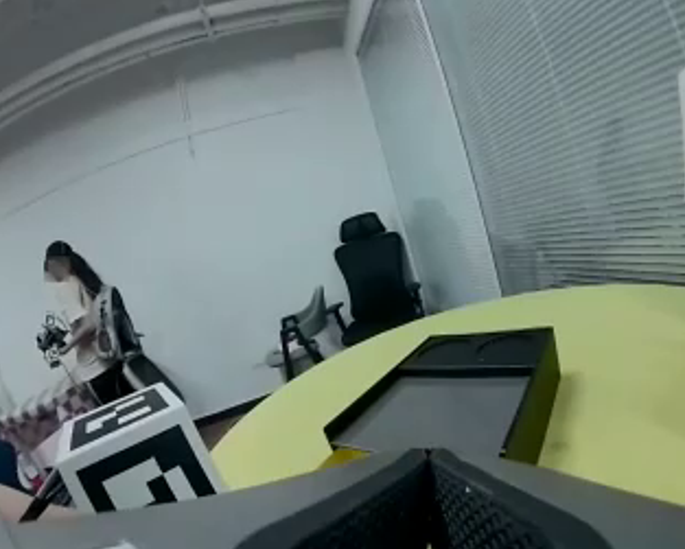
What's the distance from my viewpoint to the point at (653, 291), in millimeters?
approx. 504 mm
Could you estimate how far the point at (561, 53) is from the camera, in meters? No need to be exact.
approx. 0.65 m
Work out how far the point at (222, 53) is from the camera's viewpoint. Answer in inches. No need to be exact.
approx. 95 in
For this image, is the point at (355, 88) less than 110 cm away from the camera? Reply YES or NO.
NO
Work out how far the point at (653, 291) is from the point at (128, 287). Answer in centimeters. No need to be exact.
approx. 307 cm
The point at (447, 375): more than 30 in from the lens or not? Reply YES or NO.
NO
